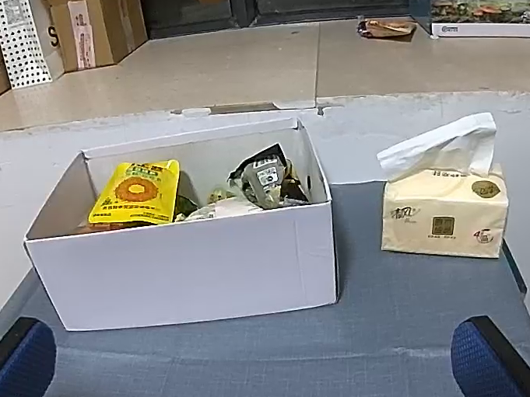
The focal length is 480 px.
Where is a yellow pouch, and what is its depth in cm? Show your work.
Pixel: (137, 196)
Endpoints: (97, 196), (177, 192)
Apparent size = sqrt((177 - 97)**2 + (196 - 192)**2) = 80 px
Actual size ~ 8.8 cm
Depth = focal length * actual size / apparent size = 480 * 8.8 / 80 = 52.8 cm
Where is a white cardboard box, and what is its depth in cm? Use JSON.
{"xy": [191, 269], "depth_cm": 42.7}
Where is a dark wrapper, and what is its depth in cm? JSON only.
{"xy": [265, 176], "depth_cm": 54.3}
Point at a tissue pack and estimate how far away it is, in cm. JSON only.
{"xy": [444, 211], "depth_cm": 45.9}
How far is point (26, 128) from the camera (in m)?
0.69
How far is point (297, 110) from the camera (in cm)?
61.1
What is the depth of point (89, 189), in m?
0.60
